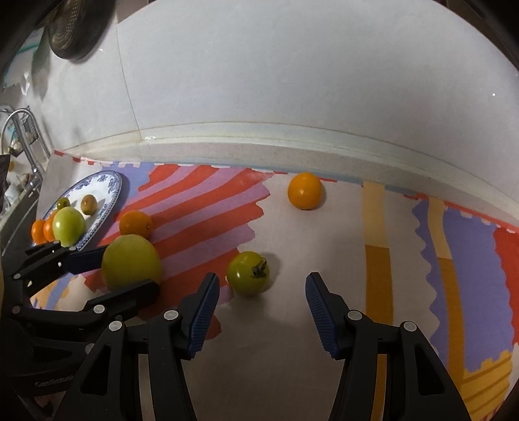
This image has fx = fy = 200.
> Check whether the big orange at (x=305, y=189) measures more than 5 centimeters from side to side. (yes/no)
no
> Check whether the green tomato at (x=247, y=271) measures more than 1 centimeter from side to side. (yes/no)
yes
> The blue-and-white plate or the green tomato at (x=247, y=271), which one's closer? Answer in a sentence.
In the depth comparison of the green tomato at (x=247, y=271) and the blue-and-white plate, the closer one is the green tomato.
